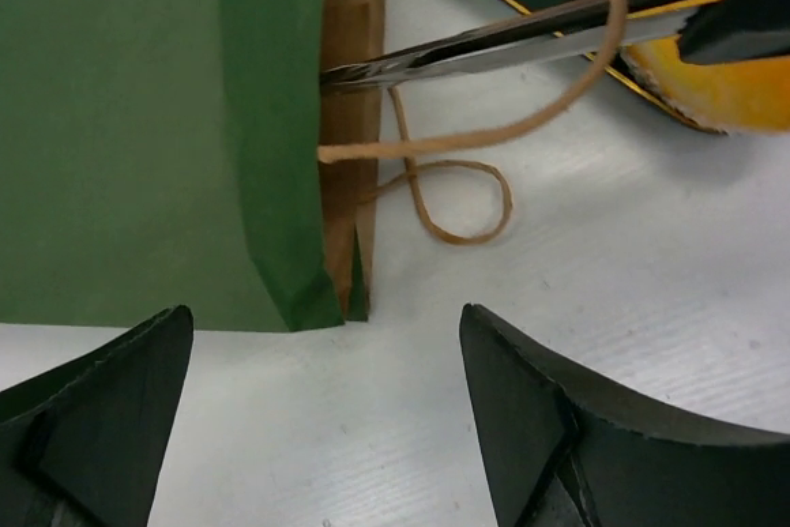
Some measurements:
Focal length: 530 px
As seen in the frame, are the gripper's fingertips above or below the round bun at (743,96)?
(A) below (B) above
(A) below
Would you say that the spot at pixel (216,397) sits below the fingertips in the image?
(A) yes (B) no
(A) yes
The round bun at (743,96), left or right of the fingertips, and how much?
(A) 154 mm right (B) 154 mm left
(A) 154 mm right
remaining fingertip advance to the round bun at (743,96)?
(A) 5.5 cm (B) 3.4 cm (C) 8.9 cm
(C) 8.9 cm
